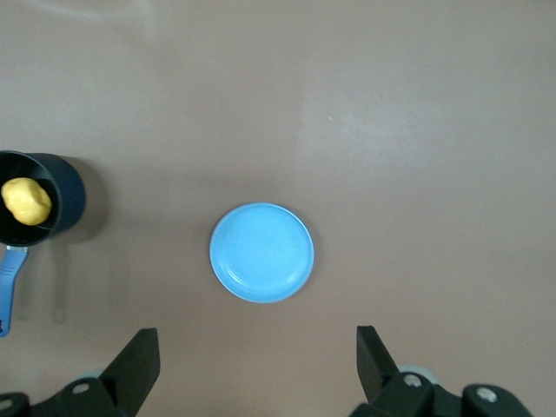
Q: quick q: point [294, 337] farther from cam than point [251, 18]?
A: yep
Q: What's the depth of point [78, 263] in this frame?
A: 69.0 centimeters
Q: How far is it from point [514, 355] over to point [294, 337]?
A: 45.1 centimeters
